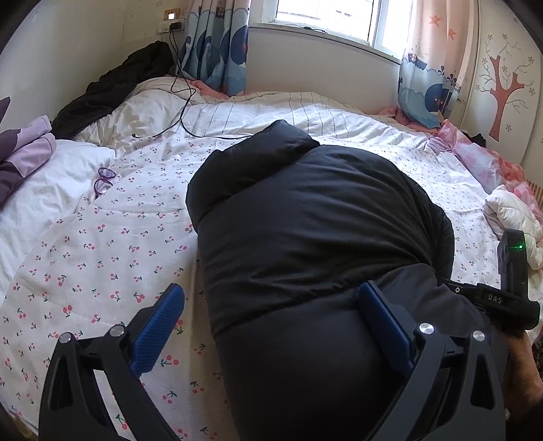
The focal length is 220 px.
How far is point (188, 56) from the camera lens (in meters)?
0.707

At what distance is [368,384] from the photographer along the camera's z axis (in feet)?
0.222

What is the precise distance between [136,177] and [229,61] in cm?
72.8

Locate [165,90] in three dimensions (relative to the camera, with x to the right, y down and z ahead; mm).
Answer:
(-402, -498, 643)

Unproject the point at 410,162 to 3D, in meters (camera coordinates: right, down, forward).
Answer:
(0.498, -0.213, 0.641)

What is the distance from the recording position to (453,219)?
16.68 inches

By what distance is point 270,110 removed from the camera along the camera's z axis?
76.5 cm

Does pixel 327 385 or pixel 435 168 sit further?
pixel 435 168

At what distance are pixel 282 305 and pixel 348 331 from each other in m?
0.036

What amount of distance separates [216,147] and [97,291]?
0.459 meters

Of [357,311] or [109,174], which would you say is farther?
[109,174]

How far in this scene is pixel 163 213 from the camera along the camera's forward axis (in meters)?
0.325

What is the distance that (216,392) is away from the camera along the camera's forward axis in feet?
0.455

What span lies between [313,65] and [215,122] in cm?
67.1

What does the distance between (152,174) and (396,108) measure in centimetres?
134.1

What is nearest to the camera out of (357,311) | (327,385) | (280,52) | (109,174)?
(327,385)

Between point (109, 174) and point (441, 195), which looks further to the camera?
point (441, 195)

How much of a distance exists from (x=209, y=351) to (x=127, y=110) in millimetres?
751

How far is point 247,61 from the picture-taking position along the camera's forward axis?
2.796 ft

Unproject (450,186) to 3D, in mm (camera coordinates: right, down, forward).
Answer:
(637, -125, 566)

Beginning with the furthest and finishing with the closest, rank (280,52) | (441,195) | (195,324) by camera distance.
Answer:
(280,52) → (441,195) → (195,324)

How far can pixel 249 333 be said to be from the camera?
3.99 inches

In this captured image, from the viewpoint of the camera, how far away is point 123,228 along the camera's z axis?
28.4 centimetres
